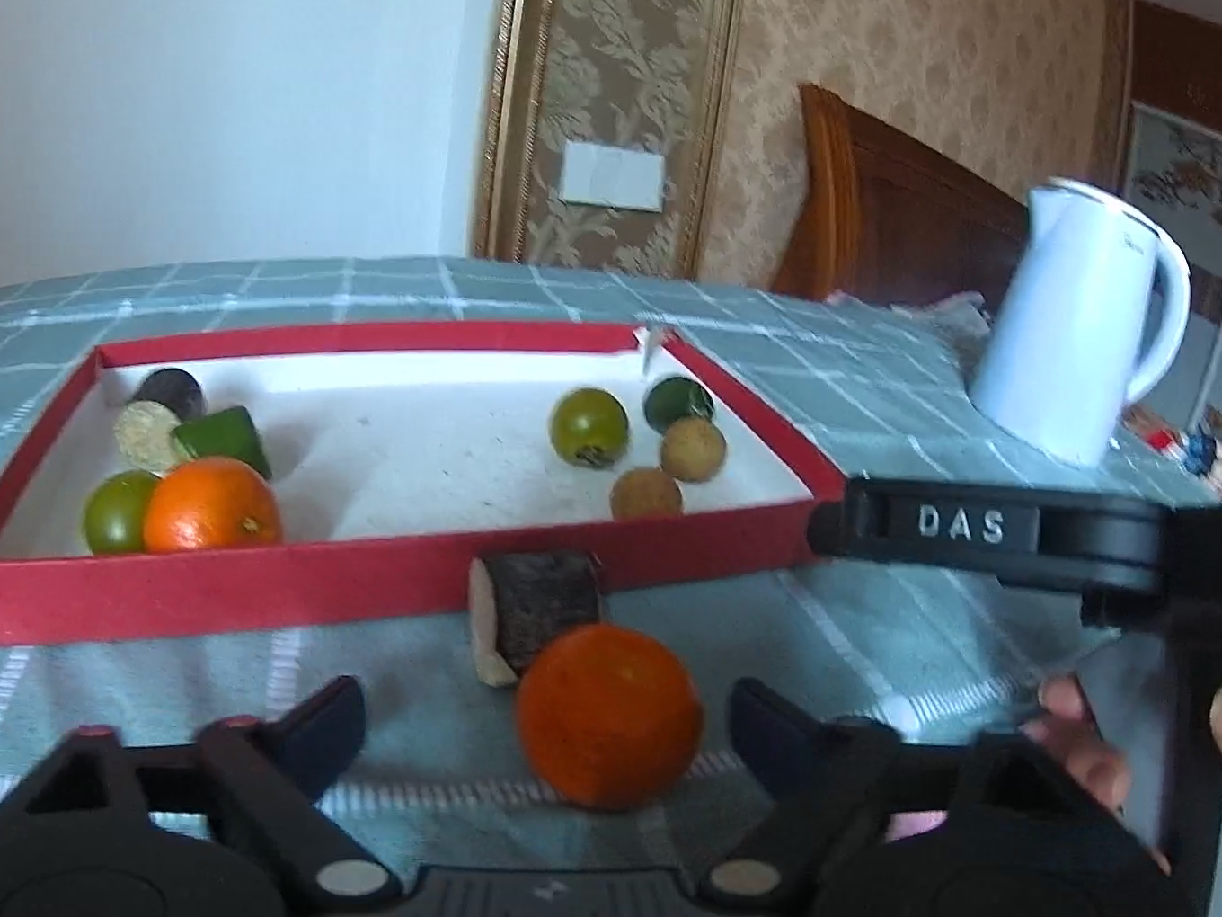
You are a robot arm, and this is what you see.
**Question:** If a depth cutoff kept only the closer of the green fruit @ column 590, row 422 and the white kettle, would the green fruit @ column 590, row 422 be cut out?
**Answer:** no

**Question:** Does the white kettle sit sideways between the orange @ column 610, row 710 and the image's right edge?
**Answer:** yes

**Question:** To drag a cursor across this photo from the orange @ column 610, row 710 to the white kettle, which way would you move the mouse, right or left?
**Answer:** right

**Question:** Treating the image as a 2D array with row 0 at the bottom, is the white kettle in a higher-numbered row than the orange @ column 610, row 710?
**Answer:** yes

